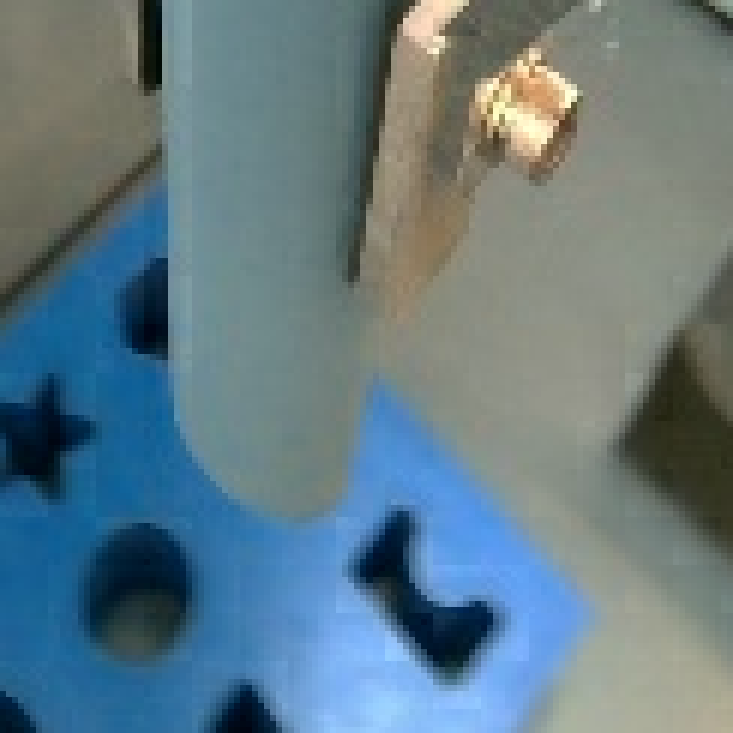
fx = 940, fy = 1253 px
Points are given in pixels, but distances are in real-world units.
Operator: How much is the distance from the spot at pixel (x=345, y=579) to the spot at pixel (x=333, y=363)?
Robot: Approximately 212 millimetres.
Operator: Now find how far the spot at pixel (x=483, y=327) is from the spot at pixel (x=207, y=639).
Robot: Approximately 200 millimetres.
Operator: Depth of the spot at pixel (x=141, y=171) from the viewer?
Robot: Approximately 493 millimetres.
